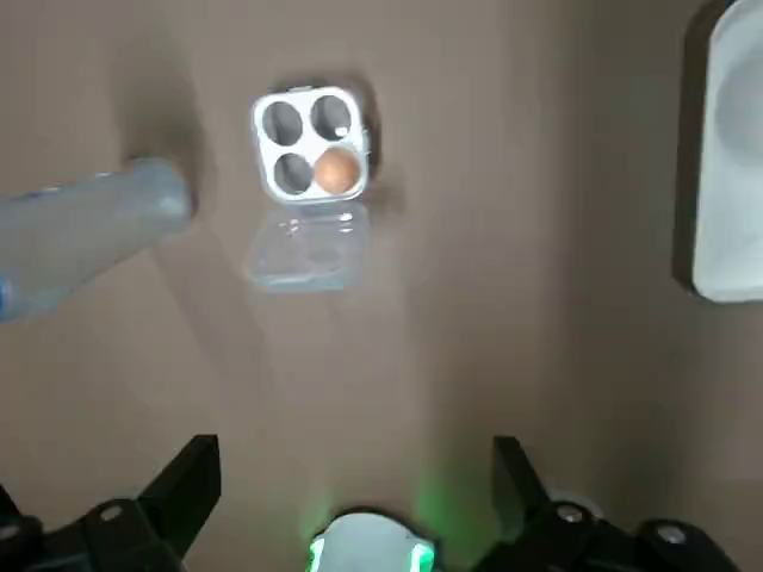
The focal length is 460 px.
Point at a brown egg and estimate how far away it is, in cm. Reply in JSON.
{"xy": [337, 167], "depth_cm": 41.4}
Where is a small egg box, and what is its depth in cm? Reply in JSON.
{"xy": [301, 122], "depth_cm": 43.2}
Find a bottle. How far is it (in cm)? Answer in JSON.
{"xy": [64, 232], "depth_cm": 35.6}
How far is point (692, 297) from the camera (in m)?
0.463
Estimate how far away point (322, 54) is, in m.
0.422
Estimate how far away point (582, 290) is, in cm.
47.8
